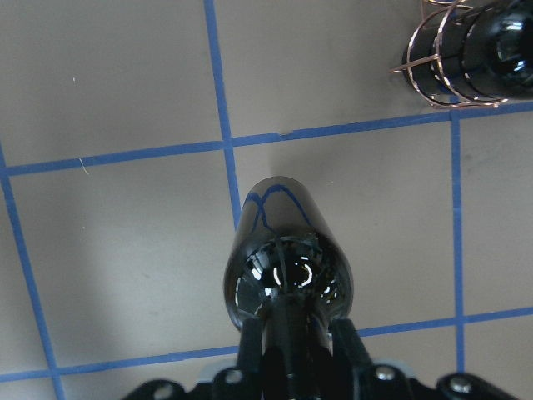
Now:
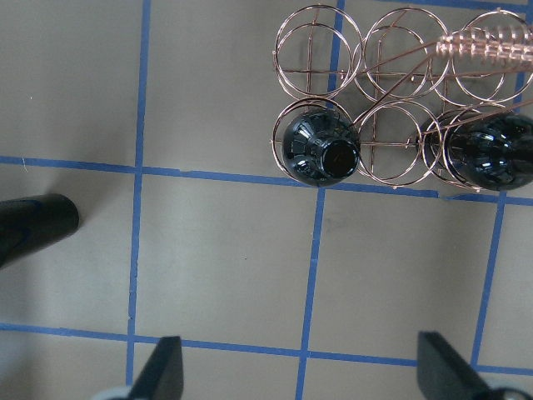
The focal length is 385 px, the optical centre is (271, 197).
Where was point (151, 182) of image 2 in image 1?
[246, 154]
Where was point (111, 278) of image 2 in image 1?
[218, 282]
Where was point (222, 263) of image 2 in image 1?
[349, 236]
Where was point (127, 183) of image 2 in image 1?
[215, 162]
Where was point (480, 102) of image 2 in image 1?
out of view
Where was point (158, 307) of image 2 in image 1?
hidden
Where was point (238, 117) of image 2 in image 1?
[340, 50]
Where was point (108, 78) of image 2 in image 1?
[169, 34]
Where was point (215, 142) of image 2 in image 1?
[316, 89]
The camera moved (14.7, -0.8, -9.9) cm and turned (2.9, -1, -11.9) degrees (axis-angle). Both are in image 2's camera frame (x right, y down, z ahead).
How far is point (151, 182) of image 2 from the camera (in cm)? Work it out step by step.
Same point in image 1: (246, 154)
Lens distortion: small
Corrected for the turn = (246, 154) rotated by (-2.9, 1, 11.9) degrees = (260, 170)
Parallax in x = 260 - 151 = 109 px
Pixels from centre = 260 - 271 = -11 px
Depth = (focal length * move right - pixels from centre * move ahead) / parallax = (385 * 14.7 - (-11) * (-9.9)) / 109 = (5659.5 - 108.9) / 109 = 5550.6 / 109 = 50.9 cm
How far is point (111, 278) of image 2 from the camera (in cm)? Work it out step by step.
Same point in image 1: (218, 282)
Lens distortion: small
Corrected for the turn = (218, 282) rotated by (-2.9, 1, 11.9) degrees = (206, 290)
Parallax in x = 206 - 111 = 95 px
Pixels from centre = 206 - 271 = -65 px
Depth = (focal length * move right - pixels from centre * move ahead) / parallax = (385 * 14.7 - (-65) * (-9.9)) / 95 = (5659.5 - 643.5) / 95 = 5016 / 95 = 52.8 cm
